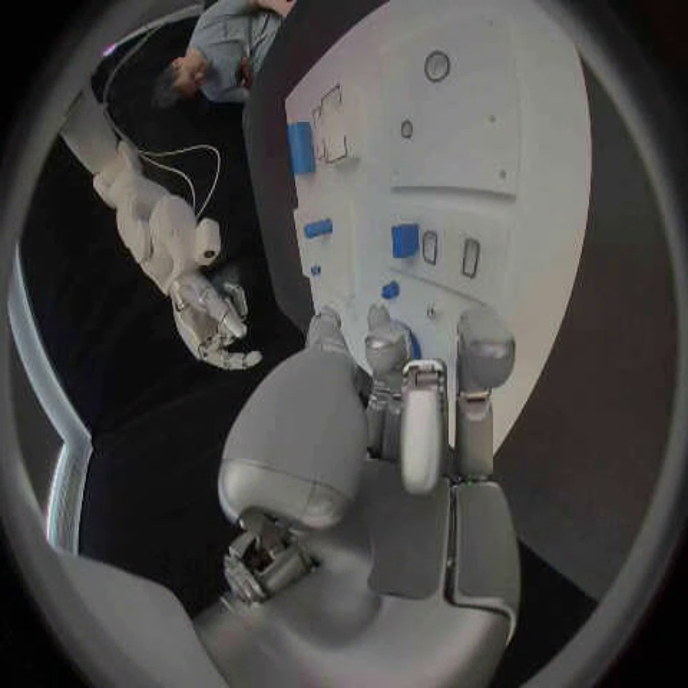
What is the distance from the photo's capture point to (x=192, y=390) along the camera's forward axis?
0.885 metres

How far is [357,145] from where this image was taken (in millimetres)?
162

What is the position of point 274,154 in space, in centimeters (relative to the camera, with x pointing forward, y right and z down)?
(30.2, -14.0, -30.1)

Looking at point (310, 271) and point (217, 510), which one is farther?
point (217, 510)

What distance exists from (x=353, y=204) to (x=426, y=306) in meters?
0.123

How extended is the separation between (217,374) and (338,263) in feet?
3.416

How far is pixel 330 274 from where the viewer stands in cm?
28.6

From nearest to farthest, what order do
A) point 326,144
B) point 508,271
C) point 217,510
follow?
1. point 508,271
2. point 326,144
3. point 217,510

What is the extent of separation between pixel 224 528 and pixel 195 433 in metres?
0.412

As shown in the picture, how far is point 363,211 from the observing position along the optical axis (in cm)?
19.5

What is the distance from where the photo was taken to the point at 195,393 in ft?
2.854

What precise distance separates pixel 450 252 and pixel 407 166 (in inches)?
2.70

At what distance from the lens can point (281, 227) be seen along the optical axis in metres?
0.377

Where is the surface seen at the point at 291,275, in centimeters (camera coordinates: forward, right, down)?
(42.0, -12.0, -12.1)

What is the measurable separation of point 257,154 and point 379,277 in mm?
422

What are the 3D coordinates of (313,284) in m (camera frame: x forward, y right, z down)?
(0.339, -0.057, -0.084)

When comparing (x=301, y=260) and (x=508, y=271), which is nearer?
(x=508, y=271)

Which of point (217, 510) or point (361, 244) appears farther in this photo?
point (217, 510)

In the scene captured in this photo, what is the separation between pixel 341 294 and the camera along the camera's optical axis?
28.2 centimetres

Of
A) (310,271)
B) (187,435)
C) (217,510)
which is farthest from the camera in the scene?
(187,435)

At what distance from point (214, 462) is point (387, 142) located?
885 mm

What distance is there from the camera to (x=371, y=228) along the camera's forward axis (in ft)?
0.640

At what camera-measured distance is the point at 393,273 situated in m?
0.196
